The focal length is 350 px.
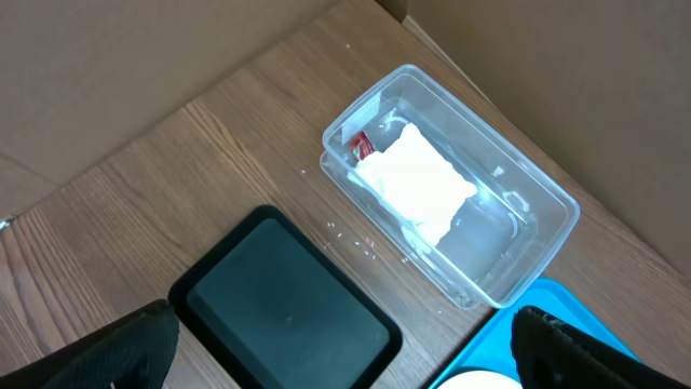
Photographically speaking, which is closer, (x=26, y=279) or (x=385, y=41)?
(x=26, y=279)

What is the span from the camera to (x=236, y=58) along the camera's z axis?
58.6cm

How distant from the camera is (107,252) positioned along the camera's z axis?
19.50 inches

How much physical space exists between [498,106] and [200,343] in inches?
23.88

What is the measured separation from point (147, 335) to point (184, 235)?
0.470 metres

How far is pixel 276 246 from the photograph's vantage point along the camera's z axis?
0.512 metres

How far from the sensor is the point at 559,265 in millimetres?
538

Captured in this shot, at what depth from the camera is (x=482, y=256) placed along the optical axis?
20.80 inches

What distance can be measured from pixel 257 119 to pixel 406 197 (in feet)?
0.894

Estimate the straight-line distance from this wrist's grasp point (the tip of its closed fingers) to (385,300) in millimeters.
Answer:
427

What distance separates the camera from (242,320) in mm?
478

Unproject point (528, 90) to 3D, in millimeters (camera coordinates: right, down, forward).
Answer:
(286, -166, 550)

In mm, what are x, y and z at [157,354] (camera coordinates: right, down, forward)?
(-46, 39, 85)

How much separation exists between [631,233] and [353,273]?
1.498ft

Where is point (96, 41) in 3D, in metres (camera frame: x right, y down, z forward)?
(-0.288, -0.177, 0.400)

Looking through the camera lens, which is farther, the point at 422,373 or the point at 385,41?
the point at 385,41

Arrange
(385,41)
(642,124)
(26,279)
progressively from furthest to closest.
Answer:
(385,41)
(26,279)
(642,124)

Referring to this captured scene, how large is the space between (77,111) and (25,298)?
263 millimetres

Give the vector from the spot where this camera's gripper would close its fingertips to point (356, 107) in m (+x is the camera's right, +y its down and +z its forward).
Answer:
(0.014, -0.155, 0.388)

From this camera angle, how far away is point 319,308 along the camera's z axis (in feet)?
1.605

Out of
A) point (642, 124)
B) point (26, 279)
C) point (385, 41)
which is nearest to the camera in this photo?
point (642, 124)

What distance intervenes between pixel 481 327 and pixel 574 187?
28.8 centimetres

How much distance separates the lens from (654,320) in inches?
20.57

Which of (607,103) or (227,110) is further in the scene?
(227,110)

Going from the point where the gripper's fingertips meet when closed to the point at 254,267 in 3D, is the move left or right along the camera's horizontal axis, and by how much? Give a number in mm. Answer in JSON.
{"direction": "left", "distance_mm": 131}

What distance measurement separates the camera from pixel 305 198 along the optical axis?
21.24 inches

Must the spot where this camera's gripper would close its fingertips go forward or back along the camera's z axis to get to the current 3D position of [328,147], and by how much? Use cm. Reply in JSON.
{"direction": "forward", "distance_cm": 36.9}
